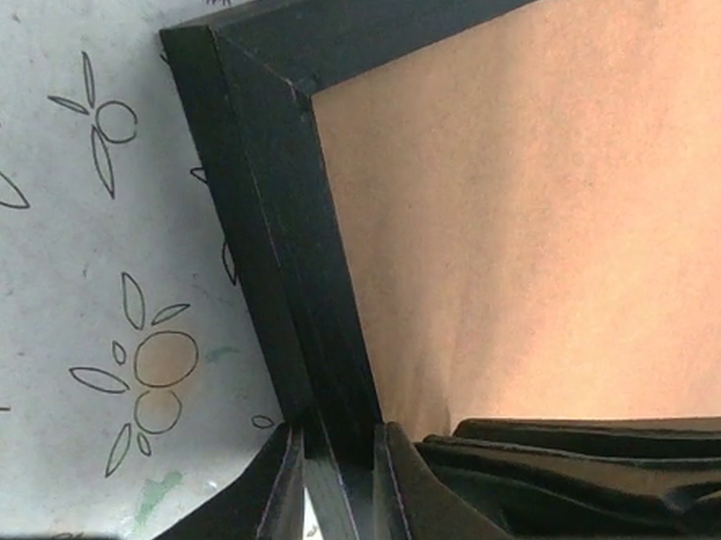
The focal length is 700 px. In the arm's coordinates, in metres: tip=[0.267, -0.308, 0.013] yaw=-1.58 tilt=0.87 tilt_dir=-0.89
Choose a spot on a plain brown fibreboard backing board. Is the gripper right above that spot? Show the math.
Plain brown fibreboard backing board: pixel (607, 161)
Where the gripper would land: (339, 429)
Offset right in the picture ≈ 0.100 m
Offset up in the picture ≈ 0.048 m
Picture right, in the arm's axes = (cos(yaw), sin(yaw)) = (cos(-1.58), sin(-1.58)) = (-0.009, -1.000)
Picture up, in the arm's axes = (-sin(yaw), cos(yaw)) = (1.000, -0.009)
Move = offset right × picture right + offset up × picture up = 0.100 × (-0.009, -1.000) + 0.048 × (1.000, -0.009) = (0.047, -0.100) m
Target = tip + move = (0.267, -0.308) + (0.047, -0.100) = (0.314, -0.408) m
Length of the move = √(0.047² + (-0.100)²) = 0.110 m
Lined up (within 0.02 m)? 0.110 ≥ 0.02, so no
